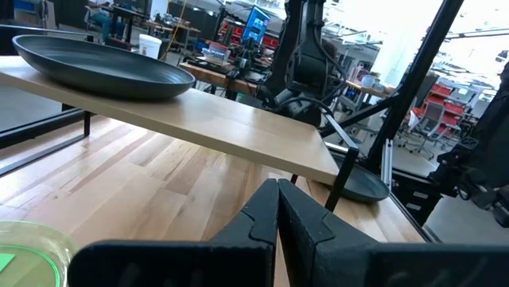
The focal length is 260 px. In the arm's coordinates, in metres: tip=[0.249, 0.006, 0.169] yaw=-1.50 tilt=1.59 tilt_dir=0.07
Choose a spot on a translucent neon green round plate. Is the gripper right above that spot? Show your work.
Translucent neon green round plate: at (37, 249)
Going straight down, the gripper lands: below the image
Gap right in the image: about -0.186 m
Gap up in the image: about 0.110 m
Image right, in the arm's axes = (cos(yaw), sin(yaw)) = (cos(-1.50), sin(-1.50)) = (0.071, -0.997)
Image up, in the arm's axes = (-sin(yaw), cos(yaw)) = (0.997, 0.071)
Move = gap right * image right + gap up * image up = -0.186 * (0.071, -0.997) + 0.110 * (0.997, 0.071) = (0.096, 0.193) m
New position = tip + move = (0.249, 0.006) + (0.096, 0.193) = (0.345, 0.199) m
Length of the move = sqrt(0.096^2 + 0.193^2) = 0.216 m
Lined up (within 0.02 m)? 0.216 >= 0.02, so no
